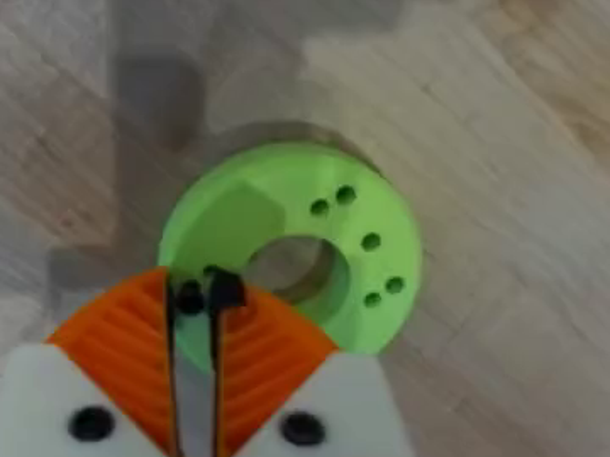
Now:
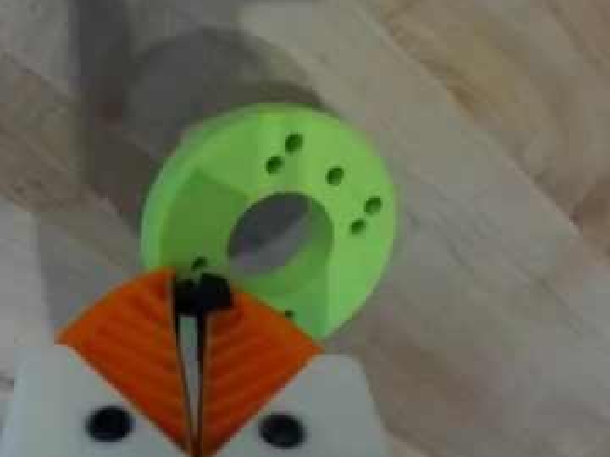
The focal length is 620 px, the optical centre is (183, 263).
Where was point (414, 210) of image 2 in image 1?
[519, 265]
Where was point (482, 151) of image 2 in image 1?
[606, 200]
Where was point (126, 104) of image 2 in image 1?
[194, 131]
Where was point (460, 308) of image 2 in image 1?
[565, 381]
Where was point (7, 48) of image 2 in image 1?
[64, 63]
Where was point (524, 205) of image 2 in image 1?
out of view
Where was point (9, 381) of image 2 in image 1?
hidden
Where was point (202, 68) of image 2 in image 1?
[284, 93]
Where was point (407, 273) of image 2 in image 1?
[506, 337]
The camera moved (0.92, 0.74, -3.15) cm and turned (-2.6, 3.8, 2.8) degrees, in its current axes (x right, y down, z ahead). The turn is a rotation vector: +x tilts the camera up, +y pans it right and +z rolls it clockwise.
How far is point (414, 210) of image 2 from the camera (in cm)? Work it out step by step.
In image 1: (519, 265)
Lens distortion: small
Corrected for the turn = (519, 265) rotated by (2.6, -3.8, -2.8) degrees = (467, 222)
Parallax in x = 467 - 414 = 53 px
Pixels from centre = 467 - 183 = 284 px
Depth = (focal length * move right - pixels from centre * move ahead) / parallax = (620 * 0.92 - 284 * (-3.15)) / 53 = (570.4 - (-894.6)) / 53 = 1465 / 53 = 27.6 cm
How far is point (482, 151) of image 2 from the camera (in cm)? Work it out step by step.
In image 1: (606, 200)
Lens distortion: small
Corrected for the turn = (606, 200) rotated by (2.6, -3.8, -2.8) degrees = (547, 156)
Parallax in x = 547 - 482 = 65 px
Pixels from centre = 547 - 183 = 364 px
Depth = (focal length * move right - pixels from centre * move ahead) / parallax = (620 * 0.92 - 364 * (-3.15)) / 65 = (570.4 - (-1146.6)) / 65 = 1717 / 65 = 26.4 cm
